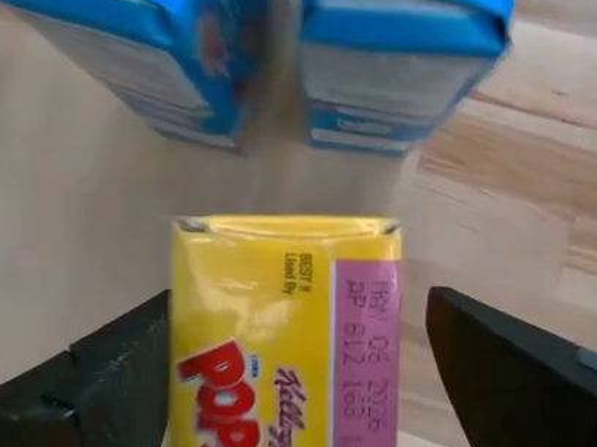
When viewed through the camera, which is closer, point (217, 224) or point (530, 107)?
point (217, 224)

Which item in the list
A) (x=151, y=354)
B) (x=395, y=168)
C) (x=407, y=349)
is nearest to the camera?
(x=151, y=354)

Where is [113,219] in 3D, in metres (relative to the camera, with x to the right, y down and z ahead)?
(-0.085, -0.002, 0.213)

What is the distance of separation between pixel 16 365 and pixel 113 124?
121mm

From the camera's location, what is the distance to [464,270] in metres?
0.251

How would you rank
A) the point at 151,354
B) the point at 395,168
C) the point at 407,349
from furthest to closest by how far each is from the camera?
the point at 407,349 → the point at 395,168 → the point at 151,354

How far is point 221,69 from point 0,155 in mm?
151

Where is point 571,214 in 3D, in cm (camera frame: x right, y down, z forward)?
(13.8, -0.5, 25.1)

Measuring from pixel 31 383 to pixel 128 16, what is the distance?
0.067m

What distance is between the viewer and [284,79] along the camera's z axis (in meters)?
0.213

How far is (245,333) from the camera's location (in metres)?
0.084

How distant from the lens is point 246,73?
0.163m

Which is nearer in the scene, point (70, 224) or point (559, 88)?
point (70, 224)

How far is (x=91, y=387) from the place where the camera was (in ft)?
0.200

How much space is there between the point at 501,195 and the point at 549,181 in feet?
0.082

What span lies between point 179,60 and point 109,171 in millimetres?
130

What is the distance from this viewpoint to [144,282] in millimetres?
211

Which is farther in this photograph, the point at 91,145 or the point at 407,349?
the point at 407,349

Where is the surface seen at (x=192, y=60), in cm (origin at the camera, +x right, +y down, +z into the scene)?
(-2.3, -3.6, 10.3)

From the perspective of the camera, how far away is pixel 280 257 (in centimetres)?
8.6

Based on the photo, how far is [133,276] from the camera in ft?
0.692

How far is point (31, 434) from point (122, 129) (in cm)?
18.8

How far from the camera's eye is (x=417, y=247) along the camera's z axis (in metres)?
0.253
